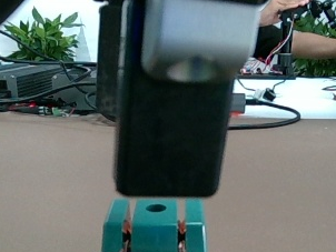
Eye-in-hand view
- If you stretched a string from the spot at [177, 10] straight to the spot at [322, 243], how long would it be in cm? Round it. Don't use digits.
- Twenty-one centimetres.
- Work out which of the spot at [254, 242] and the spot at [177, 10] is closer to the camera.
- The spot at [177, 10].
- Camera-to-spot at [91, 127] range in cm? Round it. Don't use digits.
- Fifty-seven centimetres.
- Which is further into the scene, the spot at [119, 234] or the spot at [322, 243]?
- The spot at [322, 243].
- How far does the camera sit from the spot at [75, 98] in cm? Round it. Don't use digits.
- Sixty-seven centimetres.
